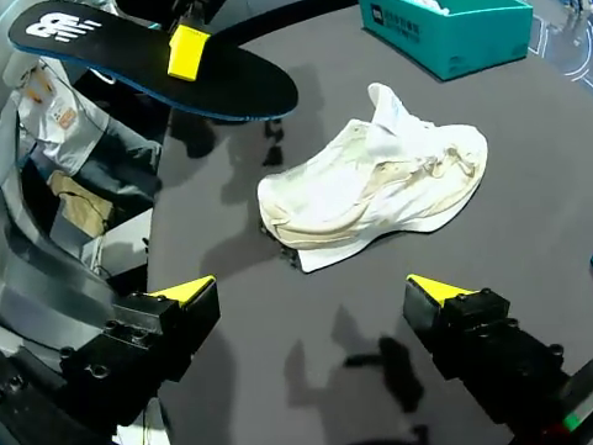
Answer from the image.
* **the surface at x=314, y=8 depth value:** 75 inches
* **the surface at x=298, y=354 camera depth:** 11 inches
* **the surface at x=231, y=216 depth value:** 15 inches
* **the surface at x=347, y=411 or the surface at x=486, y=61 farther away:** the surface at x=486, y=61
* **range to the surface at x=384, y=83:** 17 inches
* **distance from camera to the surface at x=370, y=189:** 9 inches
